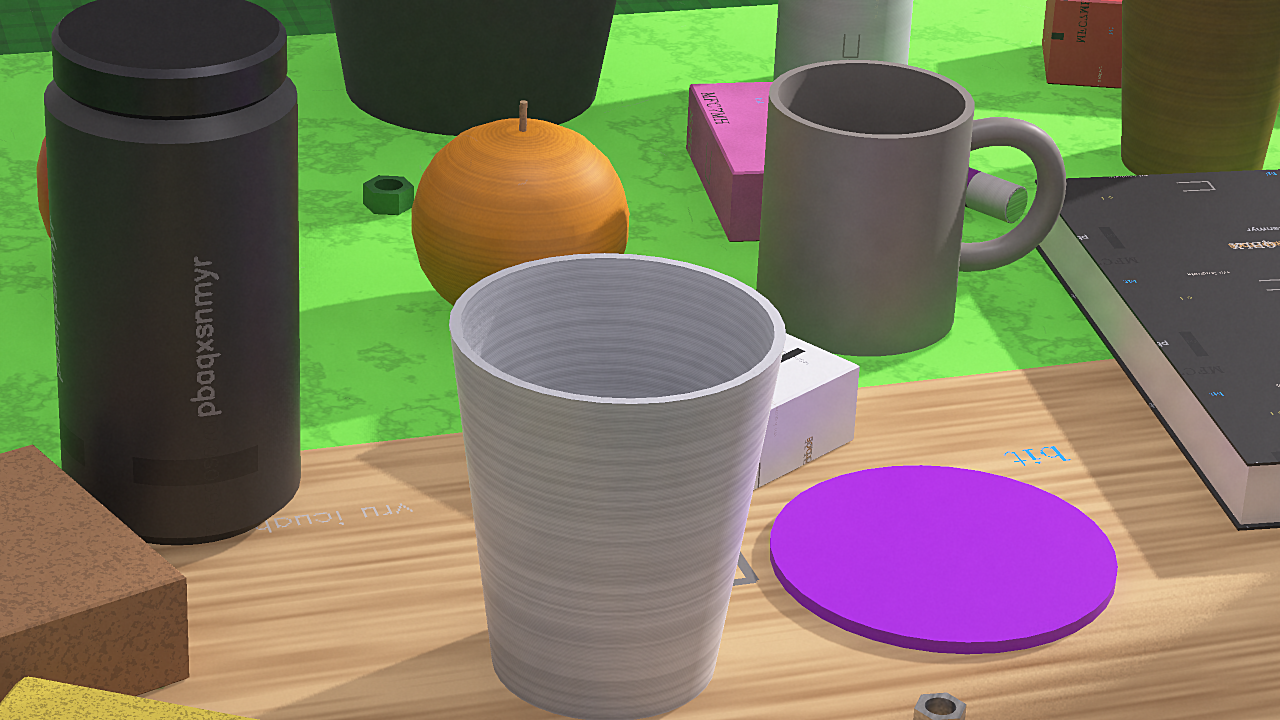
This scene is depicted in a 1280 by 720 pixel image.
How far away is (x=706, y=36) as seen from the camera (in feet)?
4.321

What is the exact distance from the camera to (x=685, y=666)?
856 millimetres

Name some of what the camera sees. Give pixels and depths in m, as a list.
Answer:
- nut (388, 195): 1.141 m
- jar (176, 263): 0.881 m

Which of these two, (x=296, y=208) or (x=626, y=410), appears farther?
(x=296, y=208)

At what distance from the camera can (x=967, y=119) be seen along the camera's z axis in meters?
1.040

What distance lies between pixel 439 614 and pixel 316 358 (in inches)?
6.51

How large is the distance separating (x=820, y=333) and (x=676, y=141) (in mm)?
181

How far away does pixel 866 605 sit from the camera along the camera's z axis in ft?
2.978

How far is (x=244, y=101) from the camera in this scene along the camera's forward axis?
87.2 centimetres

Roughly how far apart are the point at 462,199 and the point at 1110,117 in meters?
0.336

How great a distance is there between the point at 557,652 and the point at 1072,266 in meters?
0.333

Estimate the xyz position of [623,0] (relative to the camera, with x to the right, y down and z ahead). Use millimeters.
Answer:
(-17, -377, 3313)

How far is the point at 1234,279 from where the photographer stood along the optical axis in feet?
3.507

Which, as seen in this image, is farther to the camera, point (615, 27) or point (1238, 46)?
point (615, 27)

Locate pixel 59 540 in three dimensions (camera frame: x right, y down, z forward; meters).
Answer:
(-0.159, 0.049, 0.864)

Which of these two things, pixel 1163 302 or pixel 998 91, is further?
pixel 998 91

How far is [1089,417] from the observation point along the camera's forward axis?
1.026 metres

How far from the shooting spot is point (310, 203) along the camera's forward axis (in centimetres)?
115.1
